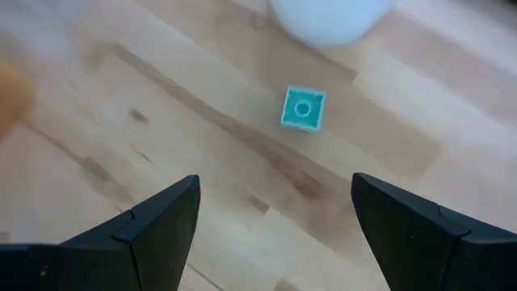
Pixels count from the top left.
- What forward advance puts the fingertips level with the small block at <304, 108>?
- About 4.9 inches
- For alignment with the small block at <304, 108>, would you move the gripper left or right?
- Right
